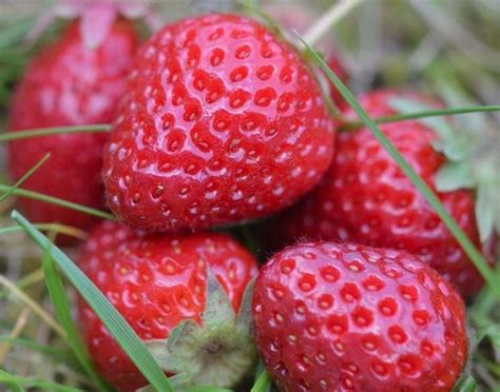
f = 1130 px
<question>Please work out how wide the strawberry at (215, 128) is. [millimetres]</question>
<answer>approx. 28 mm</answer>
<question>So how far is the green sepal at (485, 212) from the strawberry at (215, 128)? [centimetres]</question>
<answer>approx. 4.1 cm</answer>
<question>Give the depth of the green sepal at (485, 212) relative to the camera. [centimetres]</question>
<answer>approx. 15.6 cm</answer>
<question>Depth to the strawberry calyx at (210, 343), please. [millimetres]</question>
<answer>approx. 141 mm</answer>
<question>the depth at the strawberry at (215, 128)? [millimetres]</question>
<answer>approx. 143 mm</answer>
